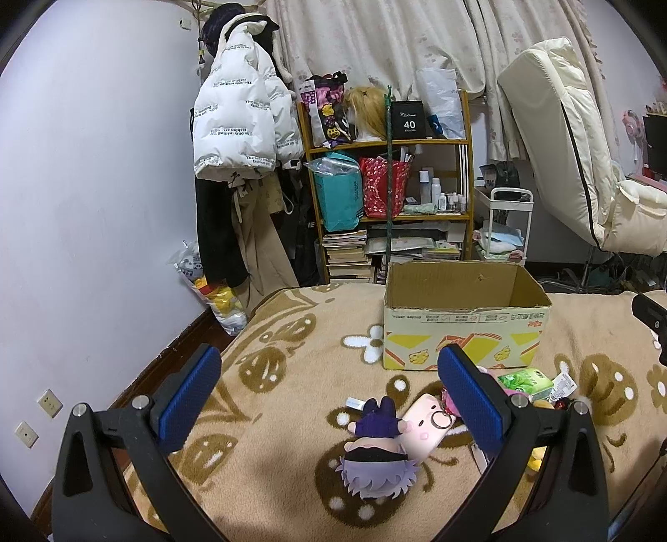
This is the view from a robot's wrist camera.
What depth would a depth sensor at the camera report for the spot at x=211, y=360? The spot at x=211, y=360 has a depth from the camera of 9.2 cm.
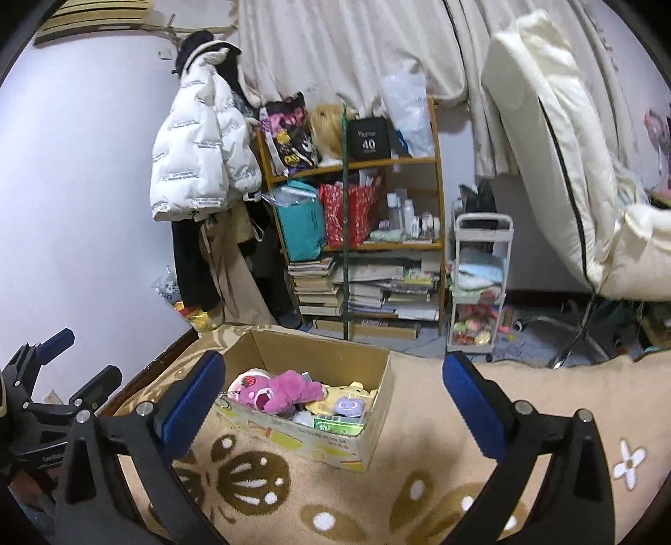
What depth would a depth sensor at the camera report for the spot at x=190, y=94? The spot at x=190, y=94 has a depth from the camera of 68.3 cm.
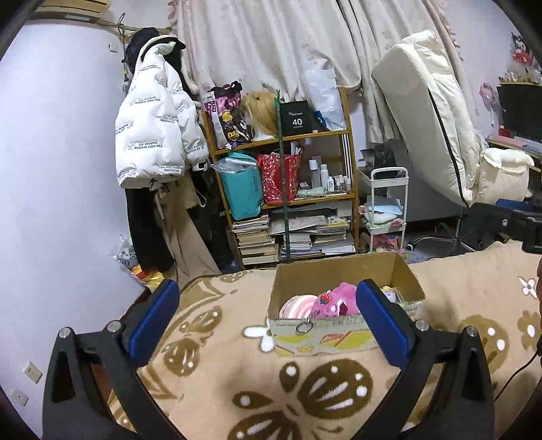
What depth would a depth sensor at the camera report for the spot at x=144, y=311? The spot at x=144, y=311 has a depth from the camera of 7.2 cm.
